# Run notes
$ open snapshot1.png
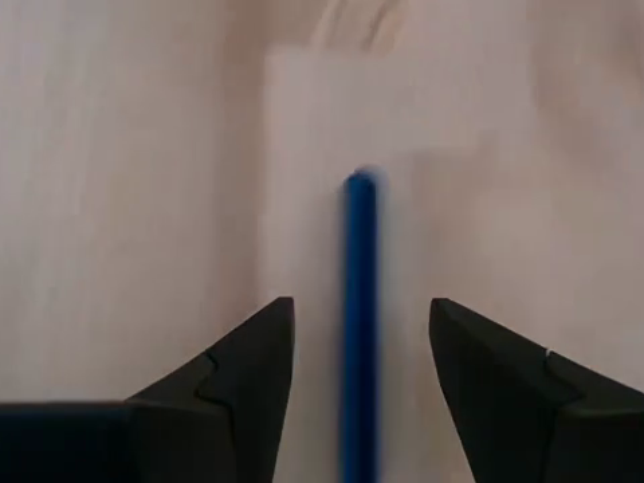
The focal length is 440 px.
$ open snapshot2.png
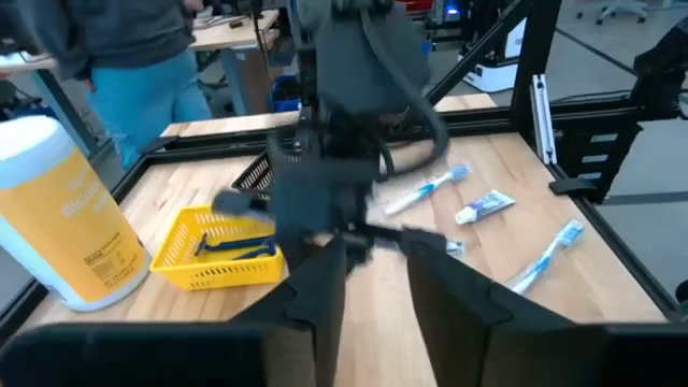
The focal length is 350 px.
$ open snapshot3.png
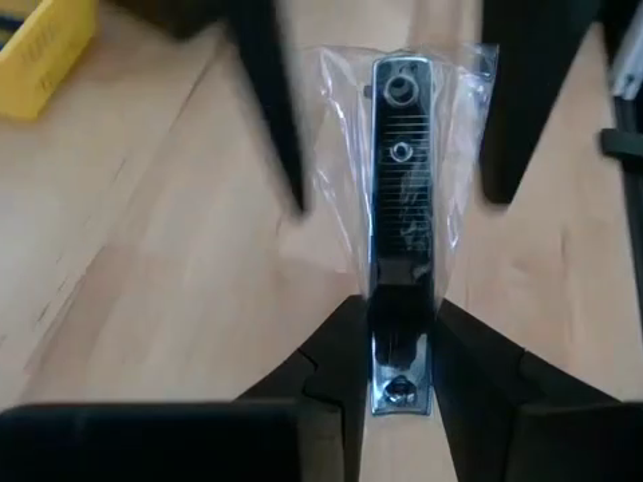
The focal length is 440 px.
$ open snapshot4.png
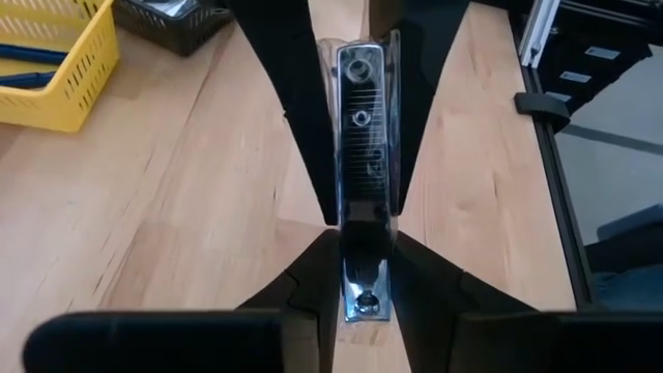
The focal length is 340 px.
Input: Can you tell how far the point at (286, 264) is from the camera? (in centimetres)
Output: 23.7 cm
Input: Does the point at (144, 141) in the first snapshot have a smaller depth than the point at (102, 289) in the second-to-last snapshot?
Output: Yes
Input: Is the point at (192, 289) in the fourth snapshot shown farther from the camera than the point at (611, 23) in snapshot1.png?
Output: Yes
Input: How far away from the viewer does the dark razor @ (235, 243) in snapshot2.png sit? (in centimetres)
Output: 47.6 cm
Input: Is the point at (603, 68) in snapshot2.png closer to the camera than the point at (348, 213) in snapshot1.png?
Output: No
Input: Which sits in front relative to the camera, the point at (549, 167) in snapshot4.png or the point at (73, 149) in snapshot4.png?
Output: The point at (73, 149) in snapshot4.png
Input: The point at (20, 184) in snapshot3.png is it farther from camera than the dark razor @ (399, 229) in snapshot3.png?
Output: Yes
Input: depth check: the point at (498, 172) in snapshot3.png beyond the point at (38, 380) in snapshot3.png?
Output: No
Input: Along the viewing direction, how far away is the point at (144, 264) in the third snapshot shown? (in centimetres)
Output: 24.5 cm
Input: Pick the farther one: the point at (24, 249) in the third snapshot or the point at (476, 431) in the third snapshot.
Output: The point at (24, 249) in the third snapshot
